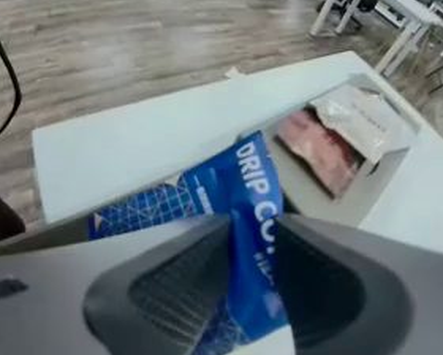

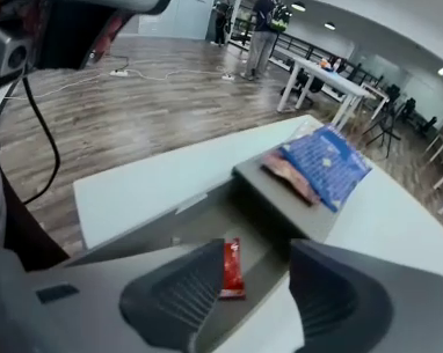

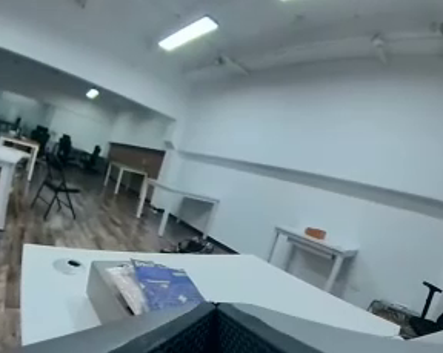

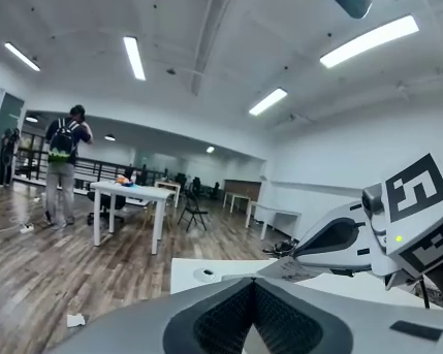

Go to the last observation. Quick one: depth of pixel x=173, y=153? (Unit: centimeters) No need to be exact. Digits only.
578
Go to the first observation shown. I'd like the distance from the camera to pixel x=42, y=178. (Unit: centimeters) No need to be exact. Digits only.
20
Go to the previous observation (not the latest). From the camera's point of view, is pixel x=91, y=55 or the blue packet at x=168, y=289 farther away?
pixel x=91, y=55
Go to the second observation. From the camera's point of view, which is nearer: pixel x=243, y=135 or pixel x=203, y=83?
pixel x=243, y=135
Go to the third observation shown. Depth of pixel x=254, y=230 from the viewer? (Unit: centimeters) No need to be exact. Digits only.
331
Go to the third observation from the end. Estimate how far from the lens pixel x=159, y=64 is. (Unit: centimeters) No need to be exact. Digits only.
252
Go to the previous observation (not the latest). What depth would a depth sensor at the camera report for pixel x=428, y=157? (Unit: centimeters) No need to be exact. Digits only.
196
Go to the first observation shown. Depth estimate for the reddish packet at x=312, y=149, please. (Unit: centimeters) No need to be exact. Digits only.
19
